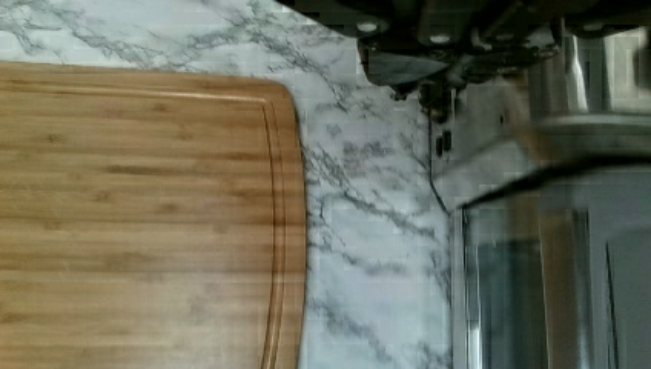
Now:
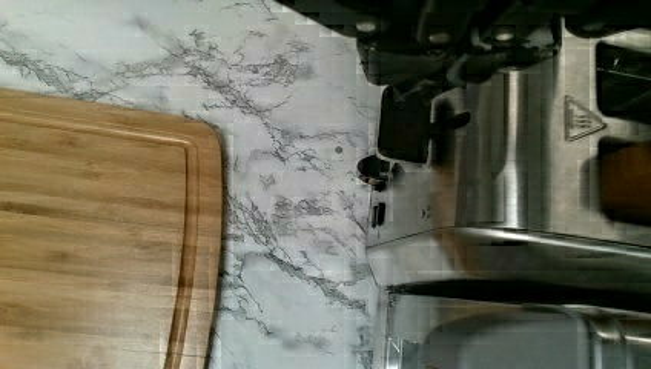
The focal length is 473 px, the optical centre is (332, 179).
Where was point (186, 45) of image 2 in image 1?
[245, 15]
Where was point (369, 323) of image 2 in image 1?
[439, 247]
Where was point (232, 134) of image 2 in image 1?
[297, 91]
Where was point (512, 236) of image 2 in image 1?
[583, 119]
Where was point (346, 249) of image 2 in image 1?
[410, 185]
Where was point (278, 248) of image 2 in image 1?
[351, 188]
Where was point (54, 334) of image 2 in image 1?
[173, 275]
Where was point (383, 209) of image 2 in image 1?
[449, 137]
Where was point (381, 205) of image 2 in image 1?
[446, 134]
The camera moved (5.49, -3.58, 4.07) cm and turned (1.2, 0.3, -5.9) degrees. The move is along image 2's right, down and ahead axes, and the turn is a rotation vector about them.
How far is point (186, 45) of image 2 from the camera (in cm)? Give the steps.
In image 1: (245, 15)
Lens distortion: small
Corrected for the turn = (245, 15) rotated by (-1.2, -0.3, 5.9) degrees = (260, 18)
Parallax in x = 260 - 186 = 74 px
Pixels from centre = 260 - 332 = -72 px
Depth = (focal length * move right - pixels from centre * move ahead) / parallax = (473 * 5.49 - (-72) * 4.07) / 74 = (2596.77 - (-293.04)) / 74 = 2889.81 / 74 = 39.1 cm
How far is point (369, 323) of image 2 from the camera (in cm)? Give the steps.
In image 1: (439, 247)
Lens distortion: small
Corrected for the turn = (439, 247) rotated by (-1.2, -0.3, 5.9) degrees = (429, 268)
Parallax in x = 429 - 369 = 60 px
Pixels from centre = 429 - 332 = 97 px
Depth = (focal length * move right - pixels from centre * move ahead) / parallax = (473 * 5.49 - 97 * 4.07) / 60 = (2596.77 - 394.79) / 60 = 2201.98 / 60 = 36.7 cm
